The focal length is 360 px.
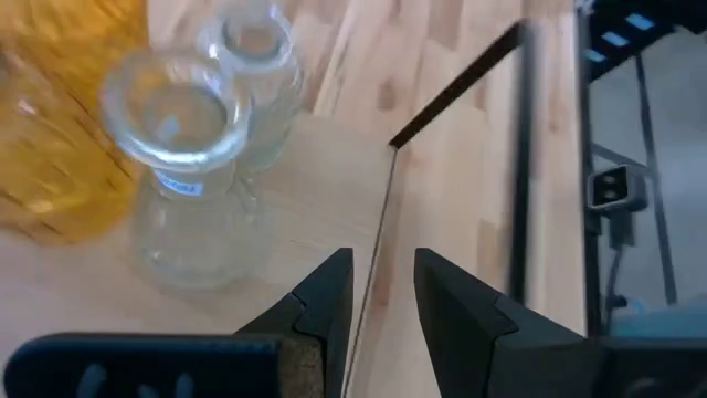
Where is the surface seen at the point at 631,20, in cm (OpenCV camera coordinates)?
(48.5, -32.0, 62.3)

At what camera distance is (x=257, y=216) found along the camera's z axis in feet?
0.752

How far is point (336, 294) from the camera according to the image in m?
0.073

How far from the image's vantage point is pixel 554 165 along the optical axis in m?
0.406

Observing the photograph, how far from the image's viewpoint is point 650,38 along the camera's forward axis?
0.644 metres

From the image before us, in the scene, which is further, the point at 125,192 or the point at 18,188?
the point at 125,192

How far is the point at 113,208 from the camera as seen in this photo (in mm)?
188

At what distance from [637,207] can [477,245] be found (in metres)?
0.174

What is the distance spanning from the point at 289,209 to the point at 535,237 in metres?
0.261

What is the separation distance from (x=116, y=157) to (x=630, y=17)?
80.4 cm

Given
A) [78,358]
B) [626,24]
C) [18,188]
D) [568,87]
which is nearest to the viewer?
[78,358]

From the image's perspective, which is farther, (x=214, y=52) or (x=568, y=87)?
(x=568, y=87)

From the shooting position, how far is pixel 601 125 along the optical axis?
1.762 m

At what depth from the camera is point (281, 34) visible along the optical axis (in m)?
0.166

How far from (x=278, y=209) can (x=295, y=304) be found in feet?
0.568

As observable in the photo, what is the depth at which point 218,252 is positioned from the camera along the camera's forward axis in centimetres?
21.4

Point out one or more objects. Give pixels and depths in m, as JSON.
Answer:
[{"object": "light-wood shelf", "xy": [320, 188], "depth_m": 0.251}, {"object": "amber vase", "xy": [62, 122], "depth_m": 0.132}]

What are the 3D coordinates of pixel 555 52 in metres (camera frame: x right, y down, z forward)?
(0.267, -0.201, 0.475)
